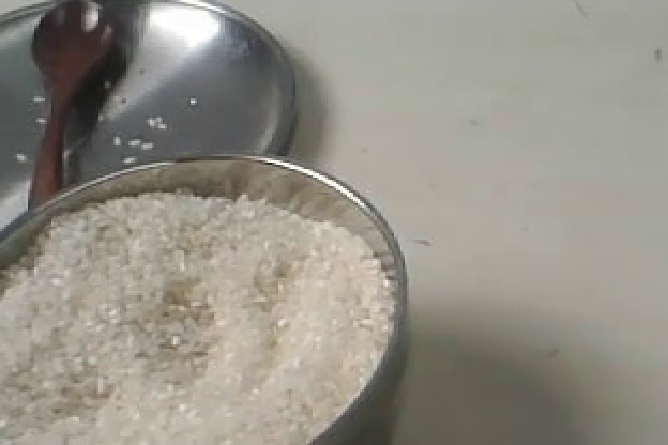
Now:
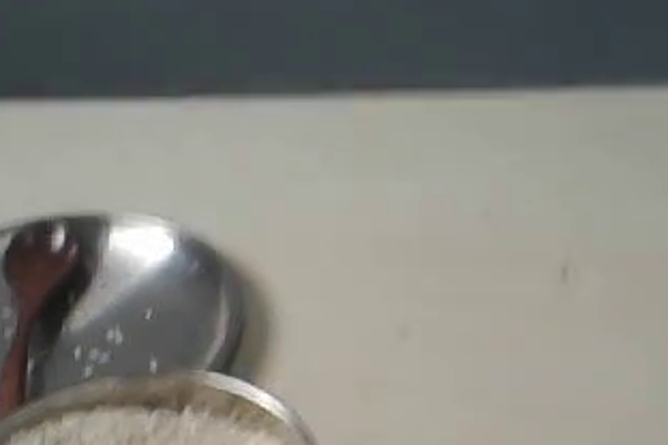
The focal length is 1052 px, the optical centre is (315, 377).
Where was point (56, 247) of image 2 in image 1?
[89, 28]
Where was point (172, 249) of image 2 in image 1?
[217, 30]
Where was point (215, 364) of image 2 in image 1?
[270, 150]
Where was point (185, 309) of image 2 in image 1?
[233, 93]
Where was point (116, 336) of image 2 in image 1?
[159, 124]
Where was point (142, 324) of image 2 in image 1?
[187, 110]
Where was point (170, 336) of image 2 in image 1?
[218, 122]
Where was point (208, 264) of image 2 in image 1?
[257, 46]
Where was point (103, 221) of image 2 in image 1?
[140, 2]
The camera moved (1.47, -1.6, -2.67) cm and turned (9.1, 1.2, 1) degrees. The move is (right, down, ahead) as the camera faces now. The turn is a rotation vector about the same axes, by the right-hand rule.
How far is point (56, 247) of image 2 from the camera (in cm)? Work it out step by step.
Same point in image 1: (89, 28)
Lens distortion: small
Without the rotation = (89, 28) rotated by (-9.1, -1.2, -1) degrees = (70, 208)
Shift in y = 208 - 247 = -39 px
Pixels from centre = 208 - 377 = -169 px
Depth = (focal length × move down - pixels from centre × move ahead) / shift = (1052 × (-1.6) - (-169) × (-2.67)) / (-39) = (-1683.2 - 451.23) / (-39) = -2134.43 / (-39) = 54.7 cm
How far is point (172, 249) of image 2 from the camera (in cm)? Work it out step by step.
Same point in image 1: (217, 30)
Lens distortion: small
Without the rotation = (217, 30) rotated by (-9.1, -1.2, -1) degrees = (194, 209)
Shift in y = 209 - 249 = -40 px
Pixels from centre = 209 - 377 = -168 px
Depth = (focal length × move down - pixels from centre × move ahead) / shift = (1052 × (-1.6) - (-168) × (-2.67)) / (-40) = (-1683.2 - 448.56) / (-40) = -2131.76 / (-40) = 53.3 cm
